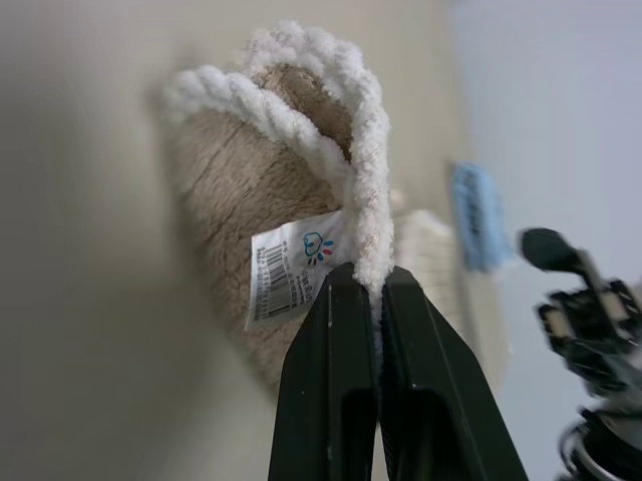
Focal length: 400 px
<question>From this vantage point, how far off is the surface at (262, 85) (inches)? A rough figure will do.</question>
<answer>About 4 in.</answer>
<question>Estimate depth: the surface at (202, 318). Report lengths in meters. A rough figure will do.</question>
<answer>About 0.13 m.</answer>
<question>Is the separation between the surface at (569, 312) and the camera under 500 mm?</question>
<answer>Yes.</answer>
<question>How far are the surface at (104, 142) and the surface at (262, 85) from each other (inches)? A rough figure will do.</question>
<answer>About 2 in.</answer>
